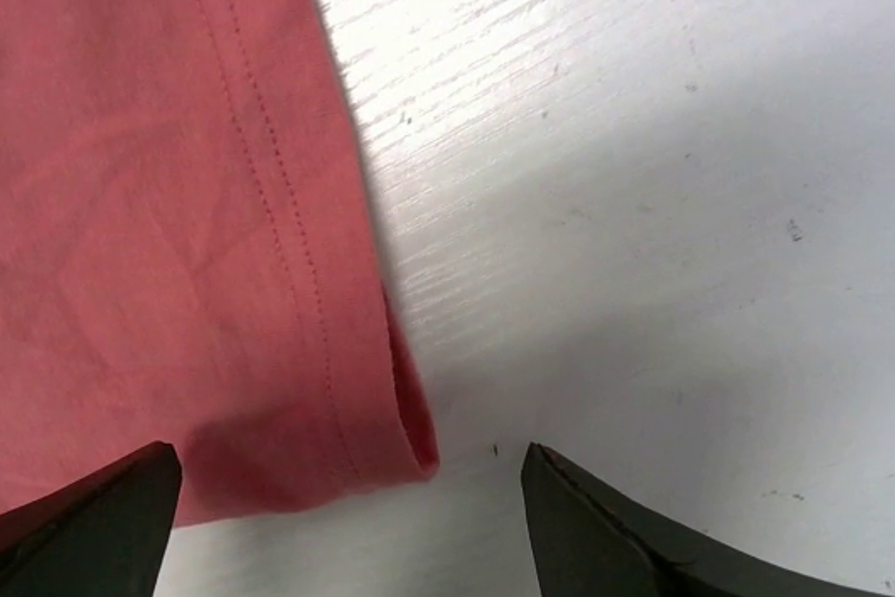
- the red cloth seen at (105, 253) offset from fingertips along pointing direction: 3 cm
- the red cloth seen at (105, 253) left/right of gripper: left
